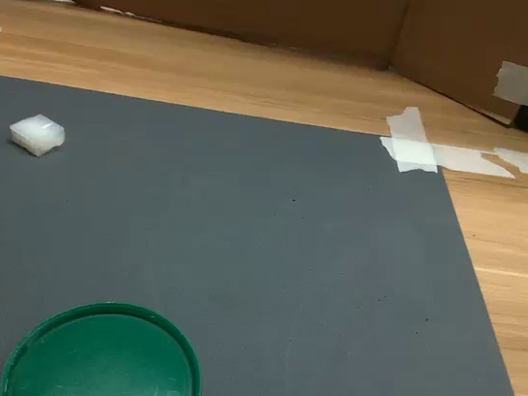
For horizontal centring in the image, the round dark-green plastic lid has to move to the right.
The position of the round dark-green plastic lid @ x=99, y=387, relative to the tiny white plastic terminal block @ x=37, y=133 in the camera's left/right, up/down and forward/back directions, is 0.071 m to the right, 0.132 m down and 0.129 m back.
